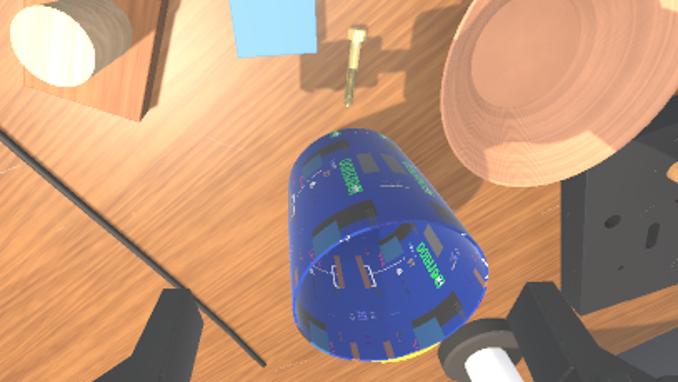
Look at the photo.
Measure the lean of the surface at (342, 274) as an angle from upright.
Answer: 2 degrees
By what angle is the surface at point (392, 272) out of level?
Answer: 88 degrees
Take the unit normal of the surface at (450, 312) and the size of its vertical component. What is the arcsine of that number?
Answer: 0 degrees
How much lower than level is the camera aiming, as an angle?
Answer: 58 degrees
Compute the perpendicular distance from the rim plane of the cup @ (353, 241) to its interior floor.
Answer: 4.3 inches
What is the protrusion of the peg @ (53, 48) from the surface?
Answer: 2.1 inches
